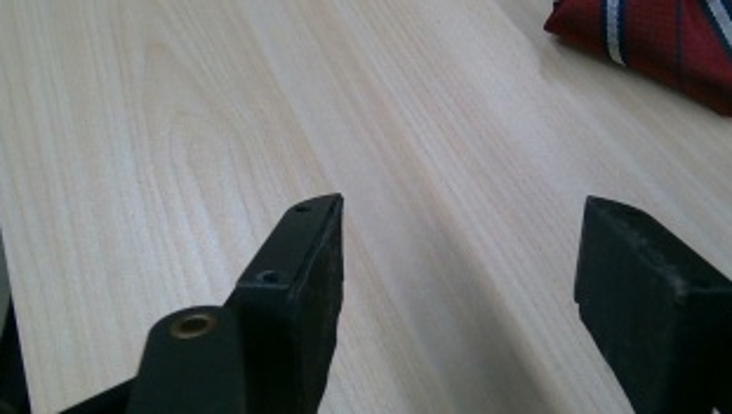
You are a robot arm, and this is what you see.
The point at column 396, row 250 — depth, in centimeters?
roughly 15.4 centimeters
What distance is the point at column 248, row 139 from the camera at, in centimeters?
roughly 17.9 centimeters
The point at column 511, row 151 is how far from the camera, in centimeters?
roughly 15.9 centimeters
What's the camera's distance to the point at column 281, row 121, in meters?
roughly 0.179 meters
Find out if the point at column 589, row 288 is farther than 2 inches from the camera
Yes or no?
yes
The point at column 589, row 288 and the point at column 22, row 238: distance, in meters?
roughly 0.180 meters
